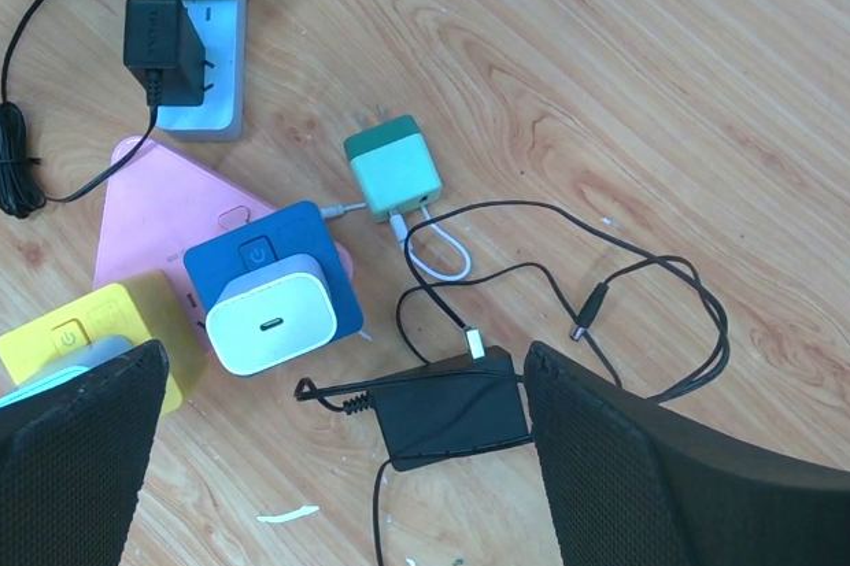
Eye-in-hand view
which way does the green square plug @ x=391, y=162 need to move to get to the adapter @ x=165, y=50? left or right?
Left

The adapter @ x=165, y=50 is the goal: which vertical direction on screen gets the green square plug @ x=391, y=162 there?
Up

